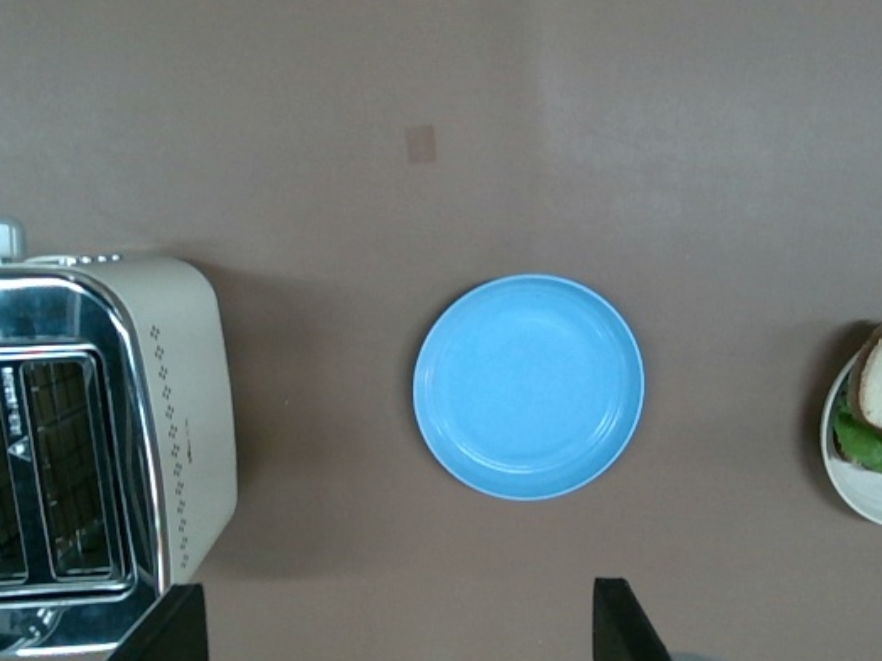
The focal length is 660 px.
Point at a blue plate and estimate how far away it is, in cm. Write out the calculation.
Location: (528, 376)
Edge pixels: (414, 386), (643, 386)
Apparent size = 643 − 414 = 229 px
Actual size ≈ 19.8 cm
Distance = focal length × actual size / apparent size = 660 × 19.8 / 229 = 57.1 cm
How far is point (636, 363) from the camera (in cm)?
56.1
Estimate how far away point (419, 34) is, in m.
0.527
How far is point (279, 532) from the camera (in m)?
0.598
